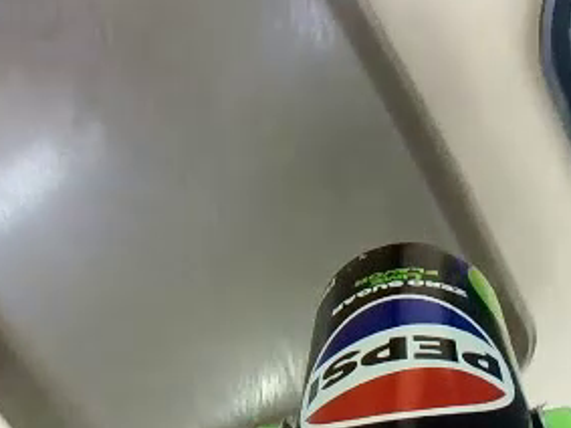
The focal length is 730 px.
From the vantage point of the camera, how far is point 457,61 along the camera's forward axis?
0.960 ft

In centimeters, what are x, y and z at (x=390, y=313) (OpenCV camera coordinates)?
(2.1, 2.0, 14.7)

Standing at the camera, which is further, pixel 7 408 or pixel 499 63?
pixel 7 408

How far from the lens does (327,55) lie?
0.301 m

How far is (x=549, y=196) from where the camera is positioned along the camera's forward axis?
308 mm

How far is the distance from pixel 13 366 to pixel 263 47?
237 millimetres

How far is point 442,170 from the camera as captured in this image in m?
0.310

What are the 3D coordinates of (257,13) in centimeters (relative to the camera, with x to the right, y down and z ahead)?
(-1.3, -8.4, 29.9)

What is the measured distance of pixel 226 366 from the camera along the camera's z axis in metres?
0.375

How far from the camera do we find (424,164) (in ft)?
1.021

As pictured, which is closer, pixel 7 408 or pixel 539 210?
pixel 539 210

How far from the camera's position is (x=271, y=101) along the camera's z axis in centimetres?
31.3

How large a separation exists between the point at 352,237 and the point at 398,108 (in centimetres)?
6.5

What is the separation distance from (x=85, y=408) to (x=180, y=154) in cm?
17.4

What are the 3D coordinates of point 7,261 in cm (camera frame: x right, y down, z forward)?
(-15.1, 2.4, 37.5)

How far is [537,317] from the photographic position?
333 millimetres

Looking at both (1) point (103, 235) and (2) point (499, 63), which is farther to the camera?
(1) point (103, 235)

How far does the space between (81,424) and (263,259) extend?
168 mm

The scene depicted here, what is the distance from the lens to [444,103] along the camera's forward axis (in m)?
0.301

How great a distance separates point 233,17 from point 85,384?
224 millimetres

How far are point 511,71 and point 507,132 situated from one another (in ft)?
0.088
